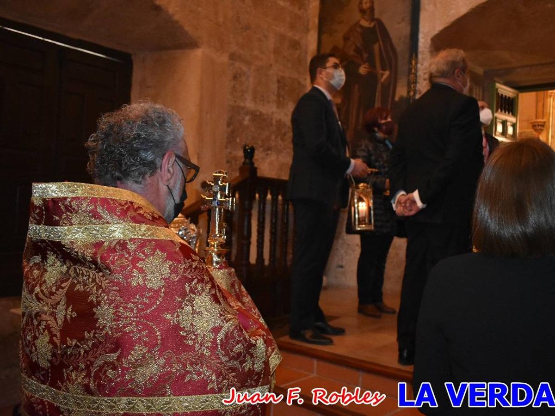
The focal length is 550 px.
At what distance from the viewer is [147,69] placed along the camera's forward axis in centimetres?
562

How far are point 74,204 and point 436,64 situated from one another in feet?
8.00

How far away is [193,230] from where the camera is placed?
3385mm

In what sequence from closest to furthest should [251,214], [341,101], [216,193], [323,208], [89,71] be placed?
[216,193]
[323,208]
[251,214]
[89,71]
[341,101]

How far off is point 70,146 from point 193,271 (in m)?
4.20

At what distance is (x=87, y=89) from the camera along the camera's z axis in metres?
5.26

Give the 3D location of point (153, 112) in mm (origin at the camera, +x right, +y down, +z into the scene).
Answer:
(-365, -283, 1633)

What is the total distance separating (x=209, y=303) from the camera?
138 cm

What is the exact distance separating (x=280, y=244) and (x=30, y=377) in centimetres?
332

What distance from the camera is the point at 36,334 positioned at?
1.42m

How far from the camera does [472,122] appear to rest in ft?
9.76

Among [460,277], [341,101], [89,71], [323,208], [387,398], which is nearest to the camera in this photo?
[460,277]

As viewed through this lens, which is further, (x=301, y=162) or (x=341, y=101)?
(x=341, y=101)

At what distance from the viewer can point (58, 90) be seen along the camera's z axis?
504cm

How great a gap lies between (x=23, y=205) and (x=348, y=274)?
11.6ft

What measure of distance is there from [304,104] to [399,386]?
1918 millimetres

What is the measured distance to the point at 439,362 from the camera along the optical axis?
4.57 ft

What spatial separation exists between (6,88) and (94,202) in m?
3.87

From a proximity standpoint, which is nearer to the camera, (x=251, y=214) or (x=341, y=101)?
(x=251, y=214)

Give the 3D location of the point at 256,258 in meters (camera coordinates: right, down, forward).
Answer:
(-0.17, 0.42, 4.57)

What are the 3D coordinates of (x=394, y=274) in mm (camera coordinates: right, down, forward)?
(1268, 725, 5954)

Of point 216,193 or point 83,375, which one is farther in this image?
point 216,193

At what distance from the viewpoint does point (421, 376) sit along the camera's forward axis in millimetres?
1418
